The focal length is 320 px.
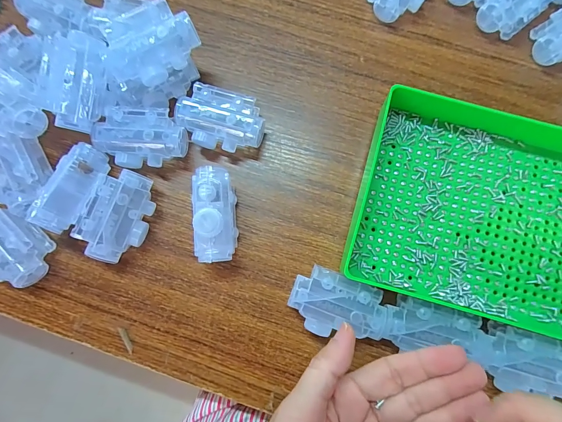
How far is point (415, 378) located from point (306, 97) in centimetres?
22.6

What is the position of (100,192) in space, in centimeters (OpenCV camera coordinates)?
(-13.3, -1.3, 23.4)

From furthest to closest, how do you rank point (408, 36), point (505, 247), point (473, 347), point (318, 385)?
point (408, 36)
point (505, 247)
point (473, 347)
point (318, 385)

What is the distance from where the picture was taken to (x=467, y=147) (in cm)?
25.5

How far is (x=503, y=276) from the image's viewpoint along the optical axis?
23.9 cm

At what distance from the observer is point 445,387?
0.616 feet

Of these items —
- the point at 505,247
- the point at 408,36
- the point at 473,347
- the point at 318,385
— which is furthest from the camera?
the point at 408,36

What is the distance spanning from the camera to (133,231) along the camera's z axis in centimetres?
23.9

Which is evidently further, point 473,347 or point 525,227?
point 525,227

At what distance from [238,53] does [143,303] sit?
0.227m

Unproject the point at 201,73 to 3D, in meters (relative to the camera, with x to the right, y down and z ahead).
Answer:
(-0.070, -0.121, 0.278)

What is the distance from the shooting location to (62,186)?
0.228m

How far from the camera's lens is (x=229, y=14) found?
29.0 cm

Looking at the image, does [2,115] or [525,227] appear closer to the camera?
[2,115]

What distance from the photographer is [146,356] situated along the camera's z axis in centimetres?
24.4

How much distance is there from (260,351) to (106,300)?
0.128m

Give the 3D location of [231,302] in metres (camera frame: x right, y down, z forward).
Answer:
(-0.040, 0.073, 0.251)

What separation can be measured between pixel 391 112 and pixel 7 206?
30.6 centimetres

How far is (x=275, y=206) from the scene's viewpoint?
26.4cm

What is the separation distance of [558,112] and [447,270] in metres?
0.175

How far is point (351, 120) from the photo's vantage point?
27.5cm

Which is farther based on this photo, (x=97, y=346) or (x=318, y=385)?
(x=97, y=346)

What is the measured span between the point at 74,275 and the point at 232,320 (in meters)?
0.133
